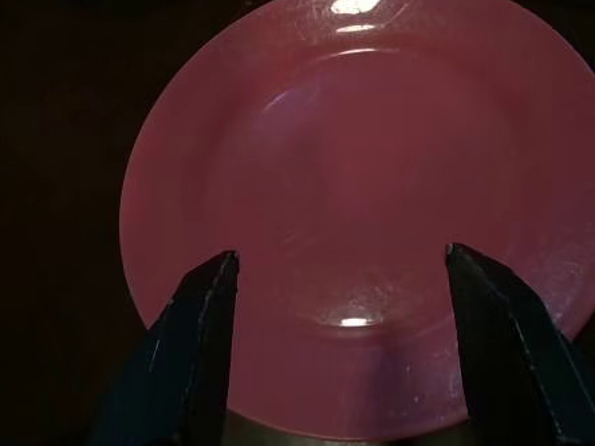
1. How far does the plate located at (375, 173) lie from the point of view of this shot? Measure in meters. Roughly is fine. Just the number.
0.24
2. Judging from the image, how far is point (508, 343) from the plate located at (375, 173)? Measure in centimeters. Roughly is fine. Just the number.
16
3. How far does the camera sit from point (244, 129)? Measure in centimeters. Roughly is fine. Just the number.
26
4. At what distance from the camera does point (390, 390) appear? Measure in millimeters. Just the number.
192
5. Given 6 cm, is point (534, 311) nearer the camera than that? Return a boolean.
False
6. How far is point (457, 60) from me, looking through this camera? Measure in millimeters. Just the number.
240
